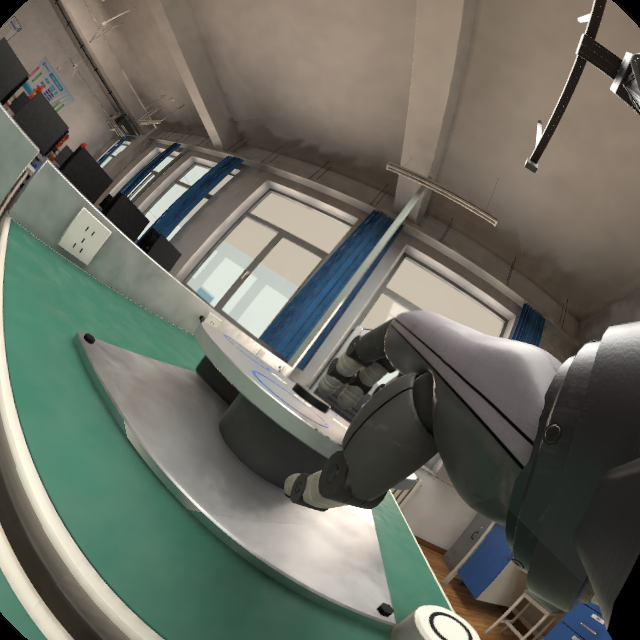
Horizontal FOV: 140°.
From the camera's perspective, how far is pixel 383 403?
76 mm

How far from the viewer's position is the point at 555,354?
2565 millimetres

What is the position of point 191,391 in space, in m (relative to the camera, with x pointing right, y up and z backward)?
(-0.160, -0.089, -0.291)

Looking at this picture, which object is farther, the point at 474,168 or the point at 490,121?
the point at 474,168

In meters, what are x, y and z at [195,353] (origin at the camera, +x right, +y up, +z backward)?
(-0.280, -0.075, -0.540)

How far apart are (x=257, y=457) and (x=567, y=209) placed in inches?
133.81

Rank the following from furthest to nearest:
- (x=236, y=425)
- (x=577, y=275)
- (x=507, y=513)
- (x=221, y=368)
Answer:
(x=577, y=275), (x=236, y=425), (x=221, y=368), (x=507, y=513)

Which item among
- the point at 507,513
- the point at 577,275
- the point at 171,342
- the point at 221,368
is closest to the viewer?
the point at 507,513

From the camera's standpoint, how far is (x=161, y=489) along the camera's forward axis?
0.381 ft

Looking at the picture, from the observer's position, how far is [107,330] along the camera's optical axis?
25.0 centimetres

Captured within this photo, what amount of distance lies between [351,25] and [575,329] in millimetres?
4922

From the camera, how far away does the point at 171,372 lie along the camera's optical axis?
0.293 meters

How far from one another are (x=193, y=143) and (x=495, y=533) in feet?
27.982

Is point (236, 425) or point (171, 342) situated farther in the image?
point (171, 342)

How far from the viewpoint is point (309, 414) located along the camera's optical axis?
0.190m

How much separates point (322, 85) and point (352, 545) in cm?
392.0

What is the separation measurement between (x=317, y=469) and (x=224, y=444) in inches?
3.74

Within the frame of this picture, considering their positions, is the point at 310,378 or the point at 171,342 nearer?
the point at 171,342

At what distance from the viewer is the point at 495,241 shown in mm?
2929

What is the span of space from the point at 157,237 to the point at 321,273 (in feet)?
7.140

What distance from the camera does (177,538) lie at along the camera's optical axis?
88mm

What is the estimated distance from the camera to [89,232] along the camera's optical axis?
0.303 metres

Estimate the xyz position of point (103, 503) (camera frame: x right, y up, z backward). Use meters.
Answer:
(-0.104, -0.088, -0.072)
